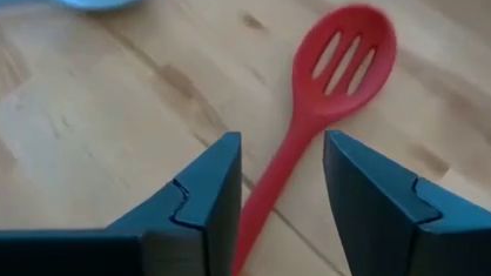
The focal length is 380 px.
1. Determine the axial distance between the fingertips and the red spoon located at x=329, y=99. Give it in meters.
0.114 m
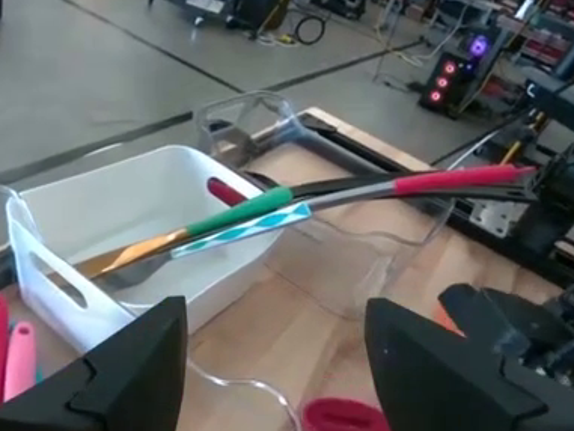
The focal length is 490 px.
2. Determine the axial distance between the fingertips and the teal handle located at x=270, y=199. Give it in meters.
0.307 m
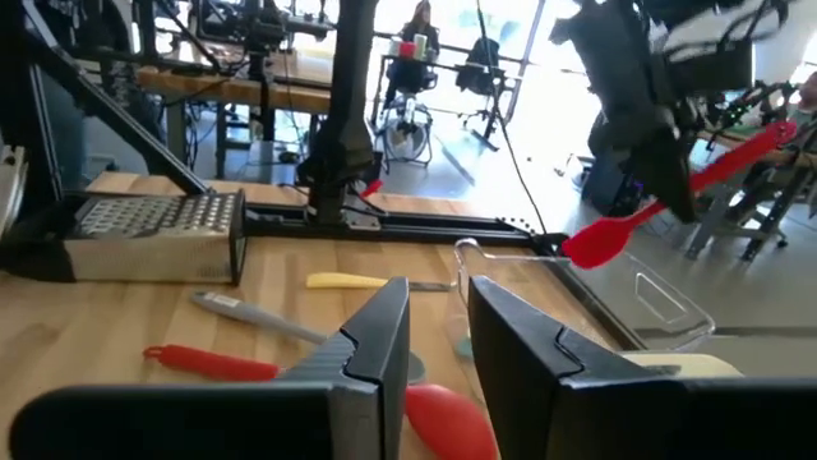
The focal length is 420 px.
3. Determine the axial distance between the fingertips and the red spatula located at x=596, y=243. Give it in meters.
0.283 m
